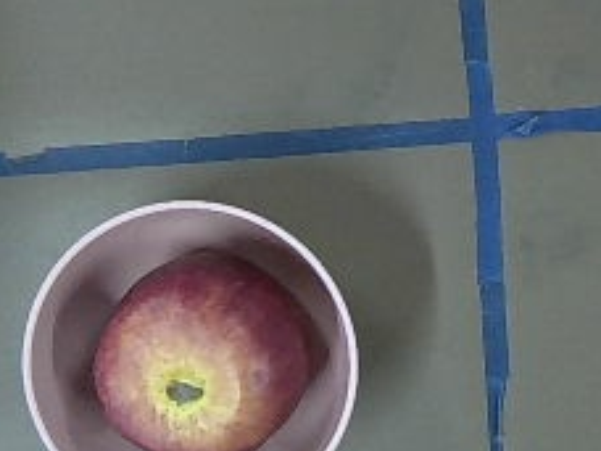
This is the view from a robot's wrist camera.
With x growing to the right, is centre_x minus the red apple's x less than zero? Answer: No
If a curtain were drawn across the photo starting from the right edge, would the red apple be hidden before the centre is? Answer: No
